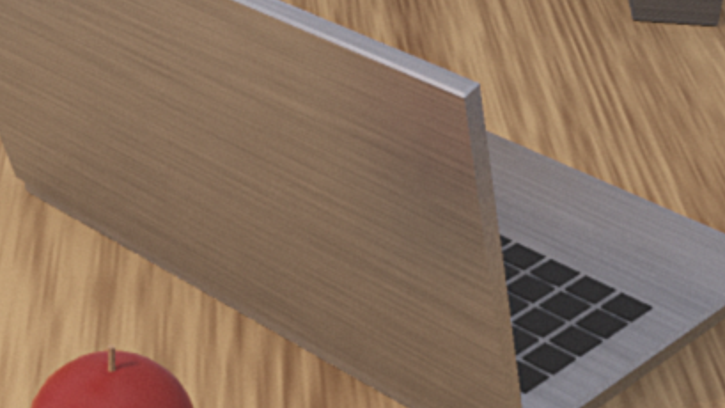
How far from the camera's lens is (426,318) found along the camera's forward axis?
665 mm

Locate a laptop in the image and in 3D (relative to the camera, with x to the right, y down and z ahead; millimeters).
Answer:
(314,174), at (-18, -11, 654)

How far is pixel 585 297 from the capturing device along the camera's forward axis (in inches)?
30.79

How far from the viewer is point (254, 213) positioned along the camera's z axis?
0.706 m

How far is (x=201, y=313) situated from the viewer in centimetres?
77.3

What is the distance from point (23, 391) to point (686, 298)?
0.958 feet

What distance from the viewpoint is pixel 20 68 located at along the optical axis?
76.9 cm

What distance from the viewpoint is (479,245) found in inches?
23.96

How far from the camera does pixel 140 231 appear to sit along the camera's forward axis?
0.791m

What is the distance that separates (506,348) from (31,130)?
0.271 meters

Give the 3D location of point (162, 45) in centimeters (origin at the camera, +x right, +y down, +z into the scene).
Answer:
(-7.6, -6.0, 67.0)

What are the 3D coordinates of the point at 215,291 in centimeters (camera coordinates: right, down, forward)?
(-6.5, 3.9, 77.8)

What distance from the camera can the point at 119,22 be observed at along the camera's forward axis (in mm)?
681
